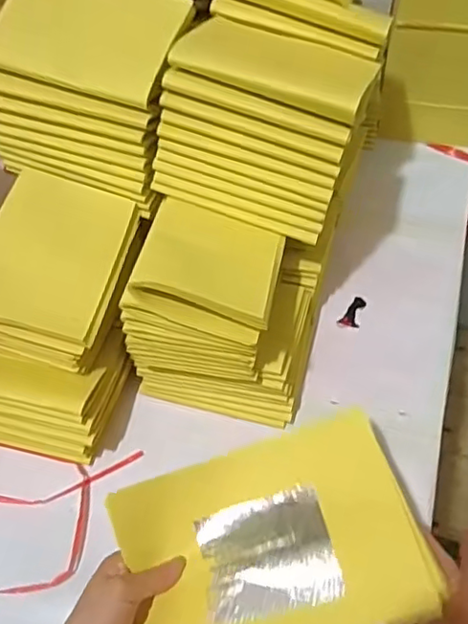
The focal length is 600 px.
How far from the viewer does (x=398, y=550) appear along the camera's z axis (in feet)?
1.44

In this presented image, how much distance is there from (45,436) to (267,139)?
1.144 feet

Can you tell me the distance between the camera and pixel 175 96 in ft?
1.73

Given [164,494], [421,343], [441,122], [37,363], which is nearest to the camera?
[164,494]

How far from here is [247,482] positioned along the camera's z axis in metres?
0.49

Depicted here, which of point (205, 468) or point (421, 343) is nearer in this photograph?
point (205, 468)

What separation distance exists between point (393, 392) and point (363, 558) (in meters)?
0.23

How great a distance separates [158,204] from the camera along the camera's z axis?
0.60 meters

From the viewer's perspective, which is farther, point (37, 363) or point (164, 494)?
point (37, 363)

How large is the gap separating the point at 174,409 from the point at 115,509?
17.6 centimetres

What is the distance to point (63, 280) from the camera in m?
0.54

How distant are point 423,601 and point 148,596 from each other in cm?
20.8

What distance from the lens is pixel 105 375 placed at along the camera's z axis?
579mm

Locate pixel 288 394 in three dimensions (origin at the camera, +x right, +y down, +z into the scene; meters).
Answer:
(0.054, 0.085, 0.592)

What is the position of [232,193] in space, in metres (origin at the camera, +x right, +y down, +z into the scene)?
(-0.002, -0.107, 0.564)

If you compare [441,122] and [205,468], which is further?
[441,122]

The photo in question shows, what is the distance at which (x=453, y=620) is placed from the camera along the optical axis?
41.9 cm

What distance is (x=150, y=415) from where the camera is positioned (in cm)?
62.9

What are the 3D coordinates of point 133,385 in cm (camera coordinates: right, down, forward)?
(-10.7, 8.1, 63.1)

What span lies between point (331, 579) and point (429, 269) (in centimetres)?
39.9

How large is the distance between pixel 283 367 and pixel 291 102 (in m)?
0.23

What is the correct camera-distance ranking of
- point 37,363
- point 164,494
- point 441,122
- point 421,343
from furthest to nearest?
point 441,122 → point 421,343 → point 37,363 → point 164,494

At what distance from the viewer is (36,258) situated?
54.8 centimetres
